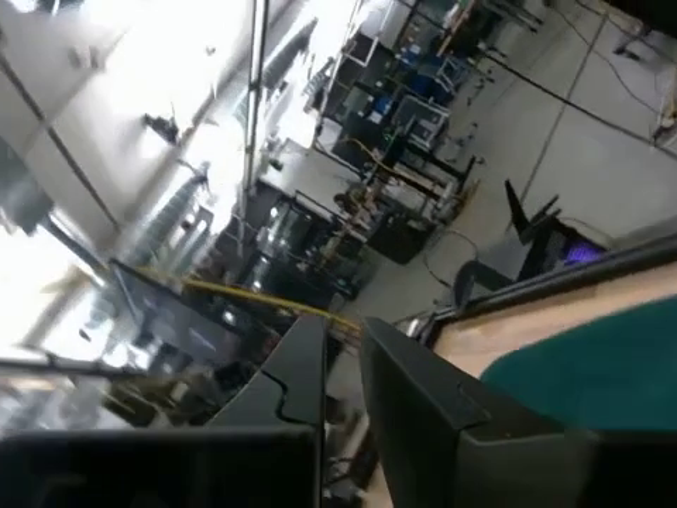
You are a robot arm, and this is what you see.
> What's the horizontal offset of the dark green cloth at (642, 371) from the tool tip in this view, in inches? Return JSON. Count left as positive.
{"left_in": -10.1}
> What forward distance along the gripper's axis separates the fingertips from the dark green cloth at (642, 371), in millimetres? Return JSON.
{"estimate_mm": 197}
